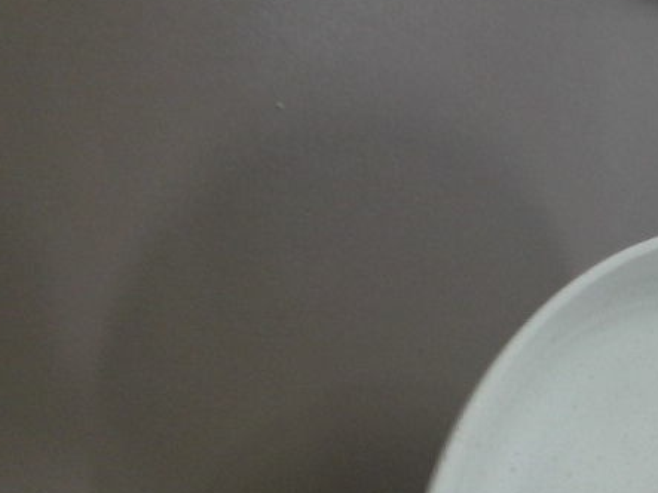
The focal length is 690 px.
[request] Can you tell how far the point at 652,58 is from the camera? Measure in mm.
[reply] around 311 mm
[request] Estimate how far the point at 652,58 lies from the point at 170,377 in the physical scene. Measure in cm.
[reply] around 25.2 cm
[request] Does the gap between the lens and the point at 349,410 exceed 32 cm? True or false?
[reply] false
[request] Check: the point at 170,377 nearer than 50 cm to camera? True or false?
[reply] true
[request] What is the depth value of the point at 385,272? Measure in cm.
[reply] around 24.5 cm
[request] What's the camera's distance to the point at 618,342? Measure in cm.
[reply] around 20.0 cm
